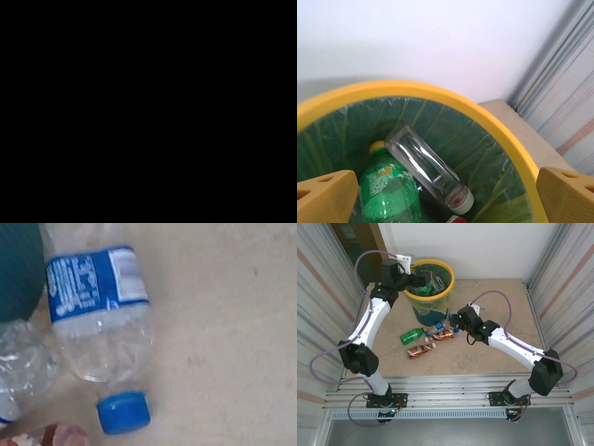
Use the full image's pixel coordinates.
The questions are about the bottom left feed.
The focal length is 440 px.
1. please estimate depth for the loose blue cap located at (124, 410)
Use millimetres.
approximately 259 millimetres
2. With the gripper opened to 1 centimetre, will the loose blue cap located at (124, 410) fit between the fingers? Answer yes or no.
no
